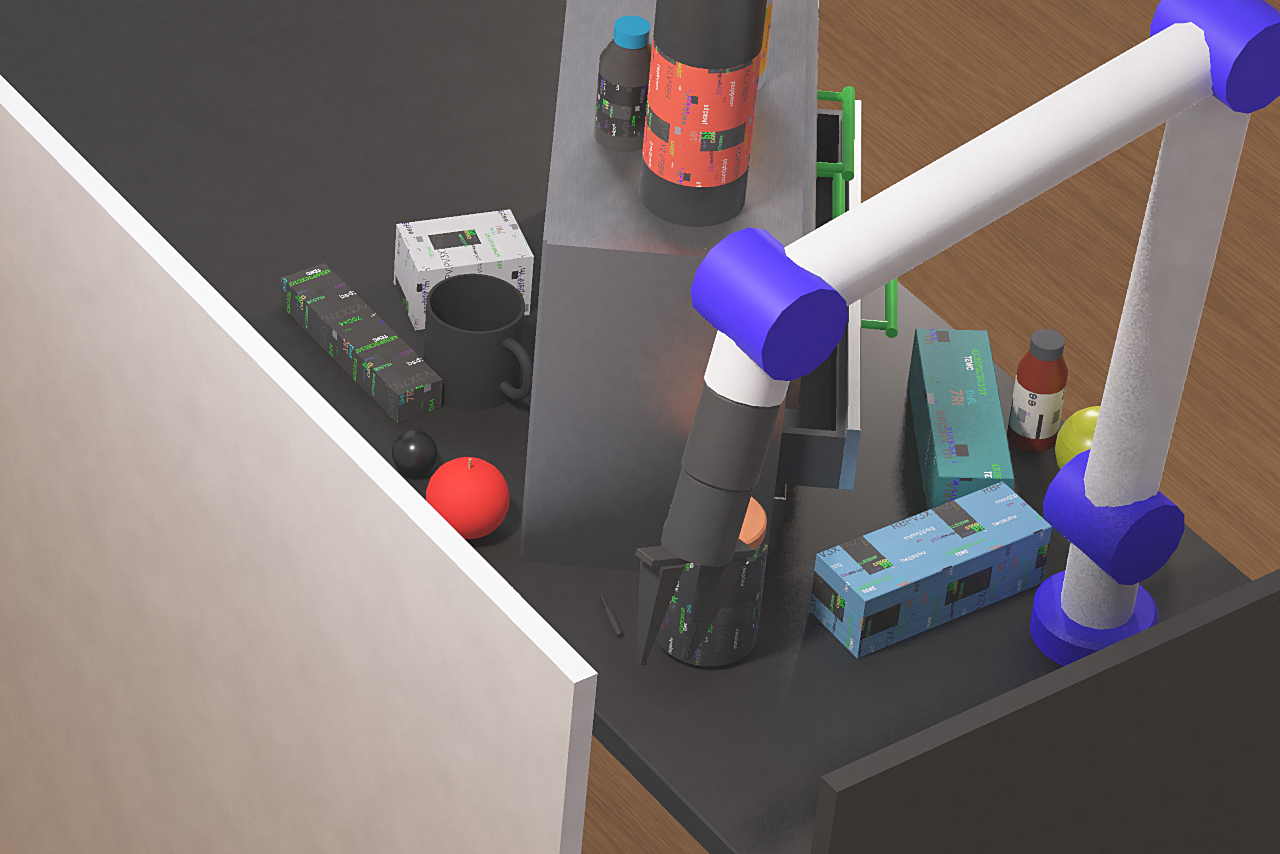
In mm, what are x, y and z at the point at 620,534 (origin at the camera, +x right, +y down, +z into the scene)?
(-17, 92, 3675)

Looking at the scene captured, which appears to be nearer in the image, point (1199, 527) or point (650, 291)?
point (650, 291)

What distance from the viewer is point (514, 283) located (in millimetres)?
3941

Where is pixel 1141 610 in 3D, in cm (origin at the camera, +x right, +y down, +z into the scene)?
(42.5, 15.6, 365.5)

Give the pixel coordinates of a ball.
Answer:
(414,452)

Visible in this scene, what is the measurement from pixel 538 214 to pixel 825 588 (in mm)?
620

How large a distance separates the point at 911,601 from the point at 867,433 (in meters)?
0.281

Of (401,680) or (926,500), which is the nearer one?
(401,680)

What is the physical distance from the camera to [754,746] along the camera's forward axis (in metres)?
3.539

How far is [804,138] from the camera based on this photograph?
365.6 cm

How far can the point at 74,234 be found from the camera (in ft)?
11.458

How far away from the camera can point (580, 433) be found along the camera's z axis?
360.8cm

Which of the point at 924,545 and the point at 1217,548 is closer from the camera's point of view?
the point at 924,545

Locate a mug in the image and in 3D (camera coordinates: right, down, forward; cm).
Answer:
[477, 341], at (-14.3, -7.5, 380.6)

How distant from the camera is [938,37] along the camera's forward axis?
5.745 m

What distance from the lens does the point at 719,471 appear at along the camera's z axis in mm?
3232

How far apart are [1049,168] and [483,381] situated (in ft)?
2.482

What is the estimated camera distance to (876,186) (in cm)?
546.7

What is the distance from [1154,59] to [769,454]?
1.759 feet
